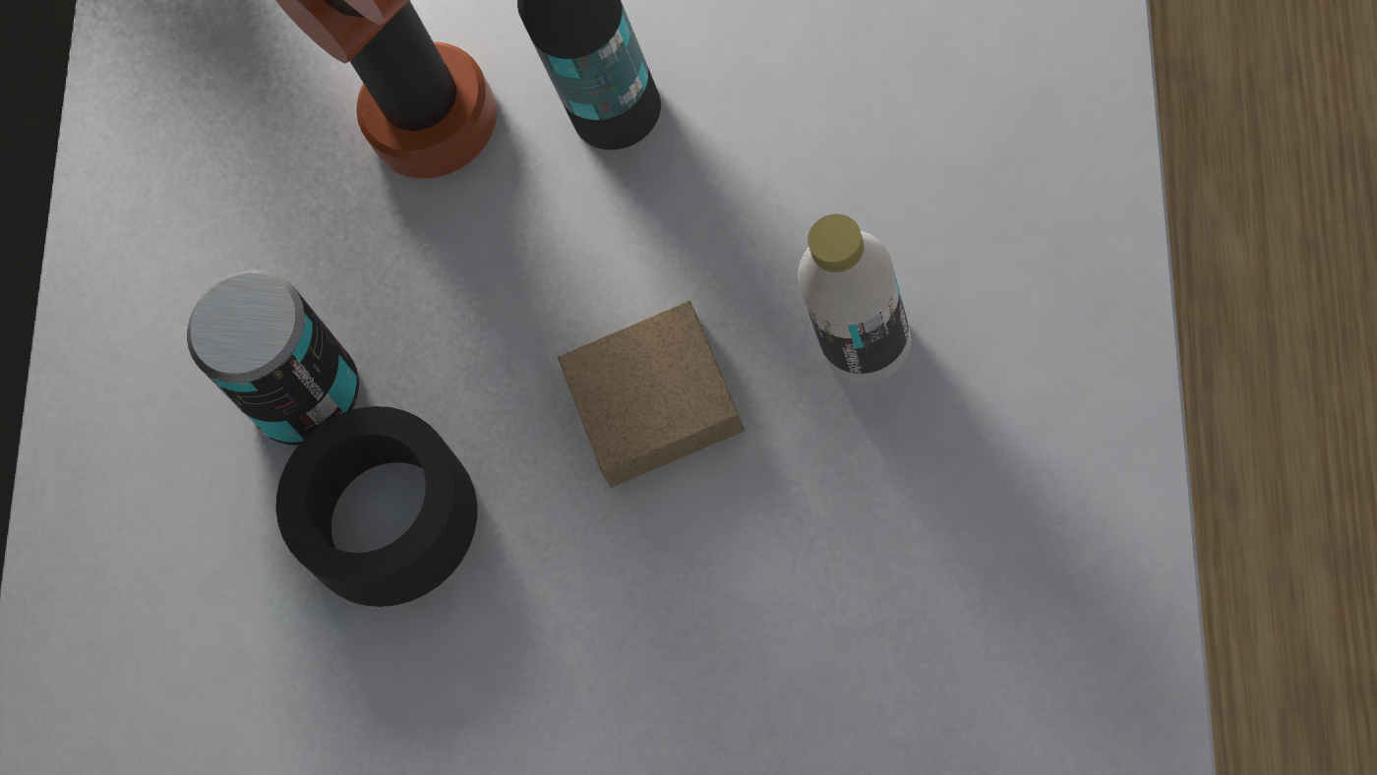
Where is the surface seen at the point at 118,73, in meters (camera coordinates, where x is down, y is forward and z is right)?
(-0.219, 1.605, -0.397)

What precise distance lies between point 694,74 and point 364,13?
13.05 inches

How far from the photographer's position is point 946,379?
1394mm

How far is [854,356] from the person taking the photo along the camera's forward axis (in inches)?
53.80

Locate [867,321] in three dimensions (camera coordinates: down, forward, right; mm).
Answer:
(-38, 1325, 103)

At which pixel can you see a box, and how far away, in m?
(650,394), 1.400 m

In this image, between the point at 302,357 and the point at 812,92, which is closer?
the point at 302,357

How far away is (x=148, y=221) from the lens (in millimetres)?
1552

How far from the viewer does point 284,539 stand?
4.544 ft

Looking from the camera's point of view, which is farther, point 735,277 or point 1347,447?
point 1347,447

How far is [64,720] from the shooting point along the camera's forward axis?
1.420 meters

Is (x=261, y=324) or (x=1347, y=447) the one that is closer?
(x=261, y=324)

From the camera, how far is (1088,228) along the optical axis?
4.640 ft

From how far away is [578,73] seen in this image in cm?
141.4

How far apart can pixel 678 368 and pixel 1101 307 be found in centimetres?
25.8

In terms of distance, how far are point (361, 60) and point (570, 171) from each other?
161 mm

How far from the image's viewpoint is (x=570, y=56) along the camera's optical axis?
1396mm

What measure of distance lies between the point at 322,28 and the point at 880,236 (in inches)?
14.37
